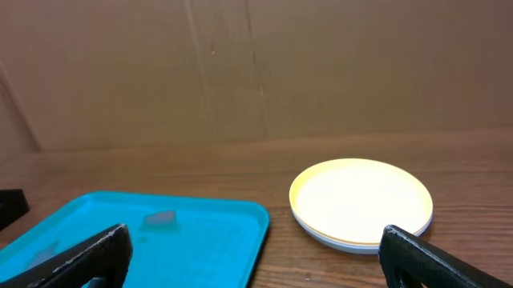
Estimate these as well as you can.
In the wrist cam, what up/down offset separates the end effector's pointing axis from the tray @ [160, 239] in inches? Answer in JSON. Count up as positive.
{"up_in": -8.7}
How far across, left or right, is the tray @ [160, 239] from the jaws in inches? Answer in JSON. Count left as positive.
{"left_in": 5.6}
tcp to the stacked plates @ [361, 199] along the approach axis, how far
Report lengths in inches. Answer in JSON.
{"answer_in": 9.5}
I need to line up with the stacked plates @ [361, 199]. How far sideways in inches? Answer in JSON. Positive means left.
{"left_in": -6.2}
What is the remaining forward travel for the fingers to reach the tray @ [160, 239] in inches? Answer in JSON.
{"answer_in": 8.7}
